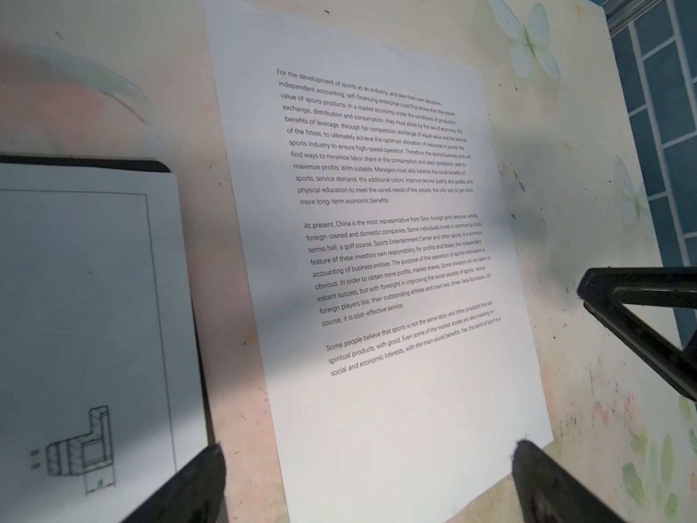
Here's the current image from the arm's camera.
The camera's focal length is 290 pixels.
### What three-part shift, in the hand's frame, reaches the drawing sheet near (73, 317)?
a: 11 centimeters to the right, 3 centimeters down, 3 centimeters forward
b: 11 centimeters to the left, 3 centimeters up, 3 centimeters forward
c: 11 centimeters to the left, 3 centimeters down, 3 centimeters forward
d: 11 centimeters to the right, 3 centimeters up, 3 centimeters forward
b

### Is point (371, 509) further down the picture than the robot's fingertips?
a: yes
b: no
a

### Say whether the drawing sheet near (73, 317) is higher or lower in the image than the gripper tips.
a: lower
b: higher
b

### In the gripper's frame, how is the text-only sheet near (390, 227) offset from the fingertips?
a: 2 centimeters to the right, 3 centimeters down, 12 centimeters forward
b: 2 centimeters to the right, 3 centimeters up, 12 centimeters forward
b

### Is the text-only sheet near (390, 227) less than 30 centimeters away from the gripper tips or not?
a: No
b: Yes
b

